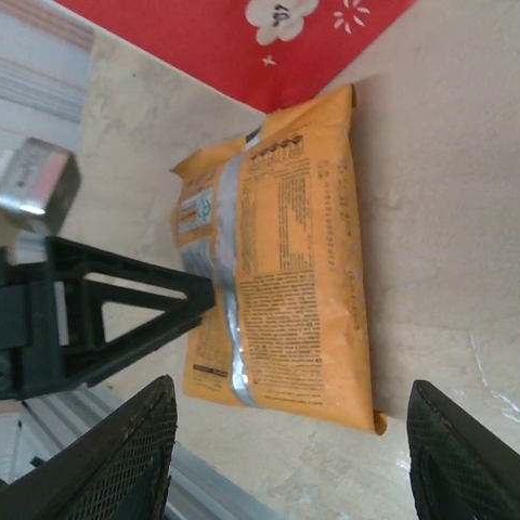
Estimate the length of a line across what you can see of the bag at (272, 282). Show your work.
Actual span ≈ 16.6 cm
Edge pixels: (258, 129), (285, 410)
Apparent span = √((285 - 258)² + (410 - 129)²) = 282 px
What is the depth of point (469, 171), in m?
0.192
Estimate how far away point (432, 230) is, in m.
0.201
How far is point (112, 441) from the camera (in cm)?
6.7
